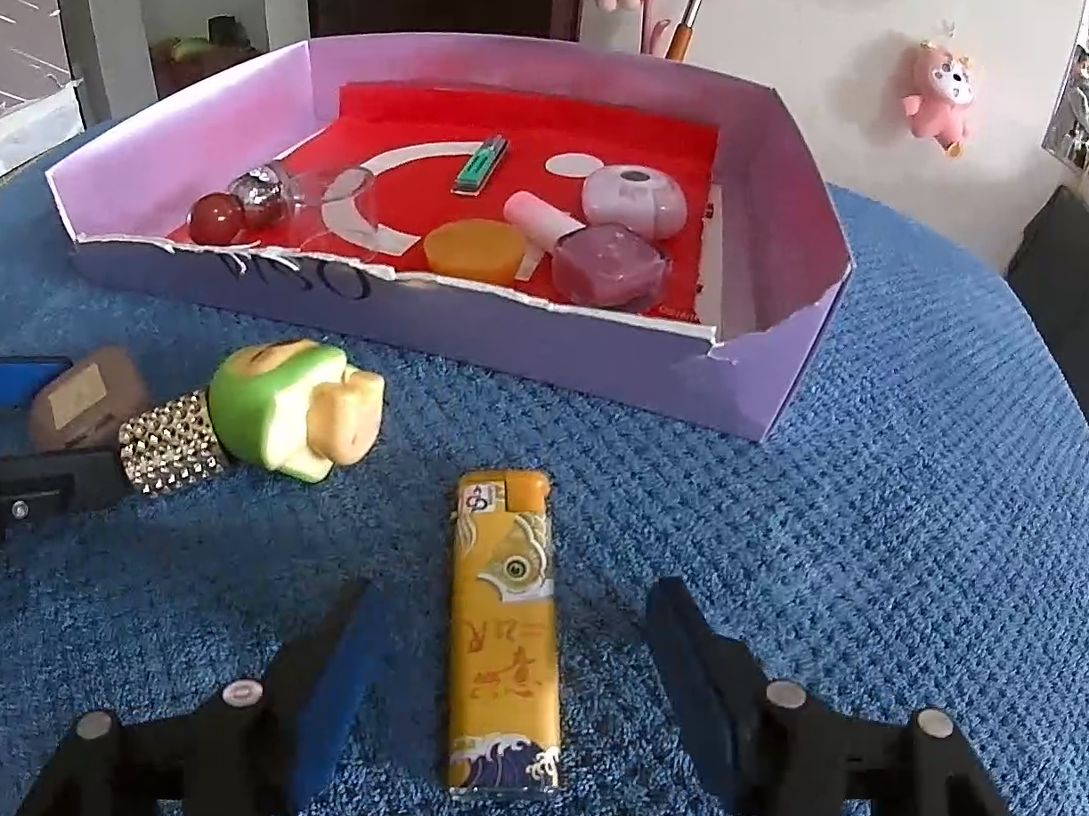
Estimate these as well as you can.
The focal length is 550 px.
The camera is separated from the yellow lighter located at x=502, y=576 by 122 millimetres.
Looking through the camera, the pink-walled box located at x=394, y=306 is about 159 millimetres away.
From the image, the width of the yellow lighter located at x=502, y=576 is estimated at 23 millimetres.
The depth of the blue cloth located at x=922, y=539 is 140 millimetres.
